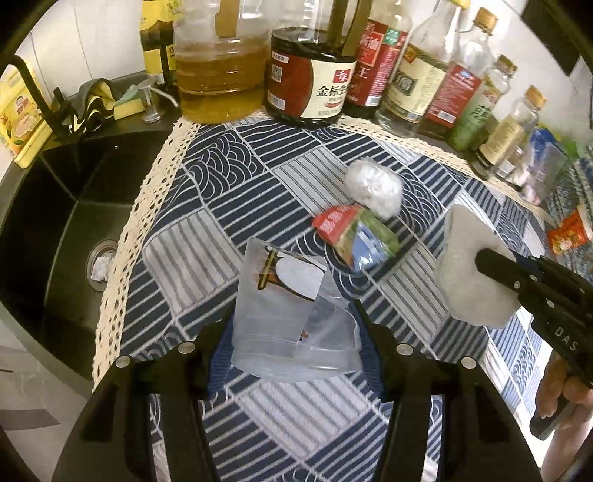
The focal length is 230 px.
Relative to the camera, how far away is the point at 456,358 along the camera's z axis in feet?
0.549

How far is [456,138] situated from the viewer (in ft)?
0.926

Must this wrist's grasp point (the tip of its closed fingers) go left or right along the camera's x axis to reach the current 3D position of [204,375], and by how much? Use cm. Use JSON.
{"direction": "left", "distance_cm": 3.1}

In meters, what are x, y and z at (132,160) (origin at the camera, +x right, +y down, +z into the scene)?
(-0.264, -0.140, 0.277)

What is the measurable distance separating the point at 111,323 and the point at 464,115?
1.679 ft

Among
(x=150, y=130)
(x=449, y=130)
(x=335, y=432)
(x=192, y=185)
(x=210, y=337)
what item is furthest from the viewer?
(x=449, y=130)

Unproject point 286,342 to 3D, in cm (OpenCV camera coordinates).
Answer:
(-0.4, 3.6, 8.2)

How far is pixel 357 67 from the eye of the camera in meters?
0.212

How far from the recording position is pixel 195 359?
6.9 cm

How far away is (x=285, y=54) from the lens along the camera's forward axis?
0.563 ft

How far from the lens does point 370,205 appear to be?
0.190 meters

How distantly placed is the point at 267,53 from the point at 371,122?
0.173 meters

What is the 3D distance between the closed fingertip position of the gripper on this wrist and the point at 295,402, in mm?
82

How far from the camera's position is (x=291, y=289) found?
96mm

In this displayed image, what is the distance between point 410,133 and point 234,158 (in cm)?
24.5

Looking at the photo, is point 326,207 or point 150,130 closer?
point 326,207

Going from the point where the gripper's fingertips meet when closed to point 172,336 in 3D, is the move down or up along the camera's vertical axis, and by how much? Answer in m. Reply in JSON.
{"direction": "down", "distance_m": 0.033}

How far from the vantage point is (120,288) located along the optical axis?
0.150 metres

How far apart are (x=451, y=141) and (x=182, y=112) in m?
0.415

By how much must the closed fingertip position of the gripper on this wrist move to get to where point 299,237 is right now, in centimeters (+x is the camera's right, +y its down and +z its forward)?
(0.2, -4.4, 6.6)

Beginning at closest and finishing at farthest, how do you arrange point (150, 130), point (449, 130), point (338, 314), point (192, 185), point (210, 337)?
point (210, 337) < point (338, 314) < point (192, 185) < point (150, 130) < point (449, 130)

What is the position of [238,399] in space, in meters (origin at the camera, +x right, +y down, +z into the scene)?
(-0.044, 0.112, 0.138)

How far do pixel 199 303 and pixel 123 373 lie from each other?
111 millimetres

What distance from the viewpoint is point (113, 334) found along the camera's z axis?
13.4cm

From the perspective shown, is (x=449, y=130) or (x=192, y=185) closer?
(x=192, y=185)

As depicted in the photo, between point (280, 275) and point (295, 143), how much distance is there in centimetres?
19.4

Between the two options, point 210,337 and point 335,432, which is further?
point 335,432
